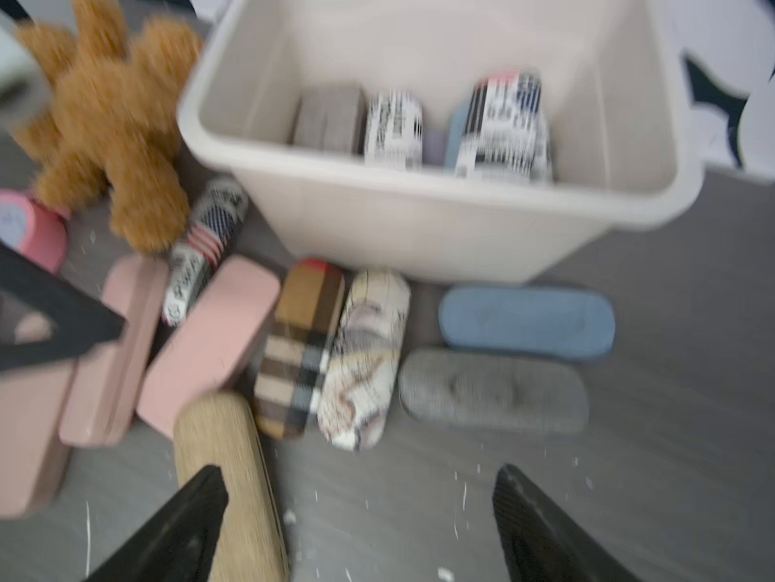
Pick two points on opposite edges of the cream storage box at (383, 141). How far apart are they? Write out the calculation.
Actual span ≈ 30.0 cm
Edge pixels: (186, 141), (691, 141)
Apparent span = 691 - 186 = 505 px
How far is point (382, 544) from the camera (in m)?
0.275
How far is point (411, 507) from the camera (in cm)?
28.3
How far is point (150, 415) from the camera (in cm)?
28.8
